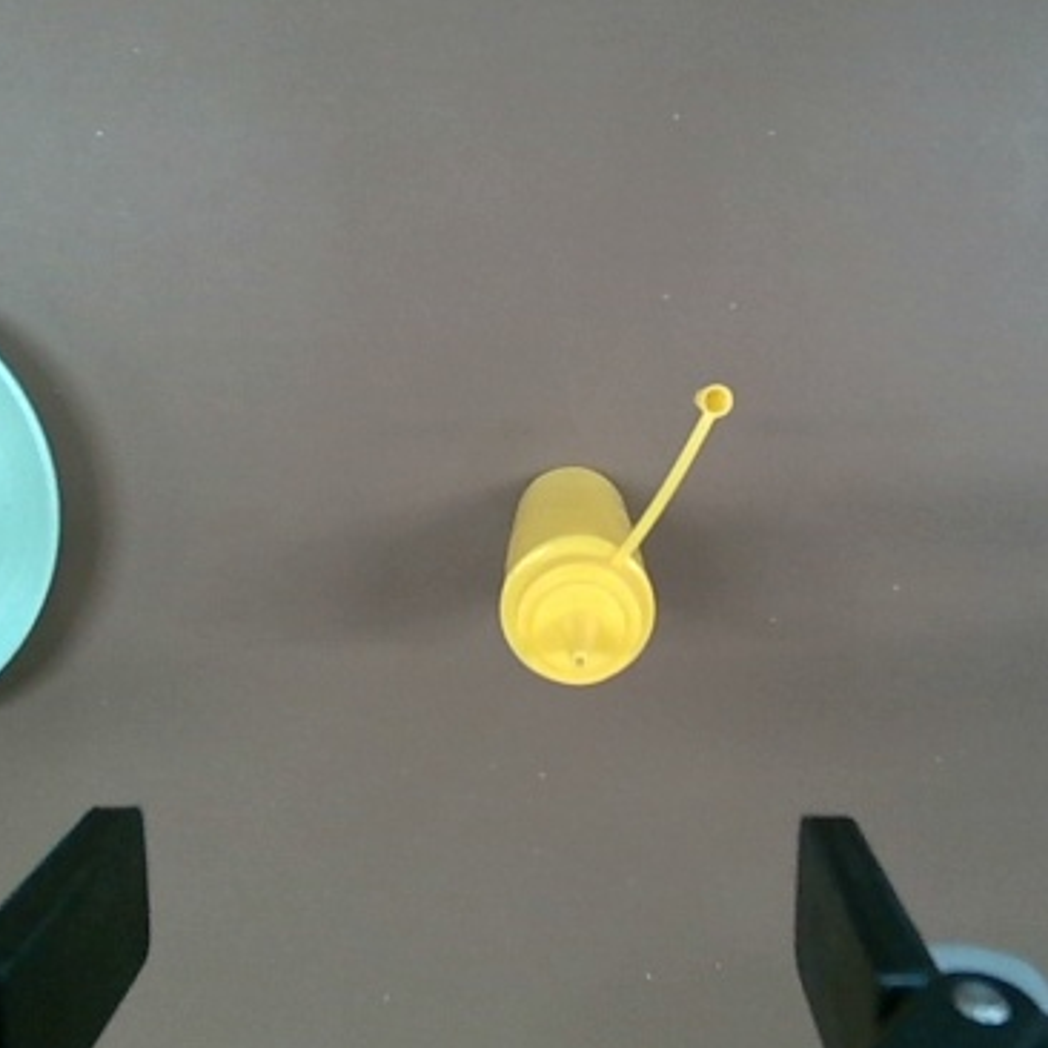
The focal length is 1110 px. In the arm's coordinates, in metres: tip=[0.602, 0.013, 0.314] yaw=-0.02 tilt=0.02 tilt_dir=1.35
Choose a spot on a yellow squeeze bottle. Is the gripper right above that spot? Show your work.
Yellow squeeze bottle: at (579, 605)
Going straight down, the gripper lands at: (514, 570)
Offset right in the image ≈ 0.019 m
Offset up in the image ≈ -0.006 m
Image right, in the arm's axes = (cos(yaw), sin(yaw)) = (cos(-0.02), sin(-0.02)) = (1.000, -0.020)
Image up, in the arm's axes = (-sin(yaw), cos(yaw)) = (0.020, 1.000)
Move = offset right × image right + offset up × image up = 0.019 × (1.000, -0.020) + (-0.006) × (0.020, 1.000) = (0.019, -0.006) m
Target = tip + move = (0.602, 0.013) + (0.019, -0.006) = (0.621, 0.007) m
Length of the move = √(0.019² + (-0.006)²) = 0.01992 m
Lined up (within 0.02 m)? 0.01992 < 0.02, so yes
